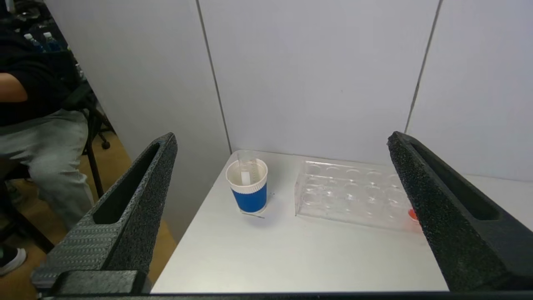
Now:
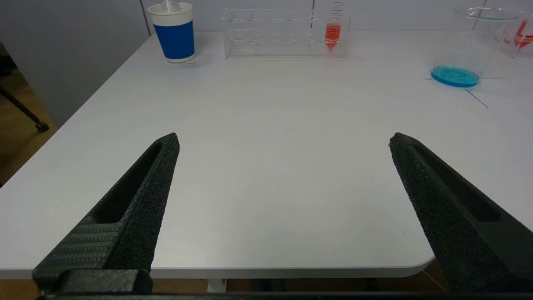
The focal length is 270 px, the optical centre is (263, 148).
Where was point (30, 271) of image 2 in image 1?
out of view
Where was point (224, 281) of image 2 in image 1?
out of view
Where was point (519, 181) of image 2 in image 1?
out of view
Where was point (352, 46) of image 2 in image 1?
hidden
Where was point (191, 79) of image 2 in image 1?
[257, 250]
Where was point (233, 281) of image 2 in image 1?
out of view
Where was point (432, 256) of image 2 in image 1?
out of view
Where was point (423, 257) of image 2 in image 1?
out of view
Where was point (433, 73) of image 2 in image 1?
out of view
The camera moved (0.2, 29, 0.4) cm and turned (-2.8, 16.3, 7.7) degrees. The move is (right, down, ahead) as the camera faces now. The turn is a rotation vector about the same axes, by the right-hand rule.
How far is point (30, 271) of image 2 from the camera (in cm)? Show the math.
Same point in image 1: out of view, so can't triangulate
Depth by eye ≈ 21.6 cm
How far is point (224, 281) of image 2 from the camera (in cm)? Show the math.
Same point in image 1: out of view, so can't triangulate
Depth by eye ≈ 22.2 cm
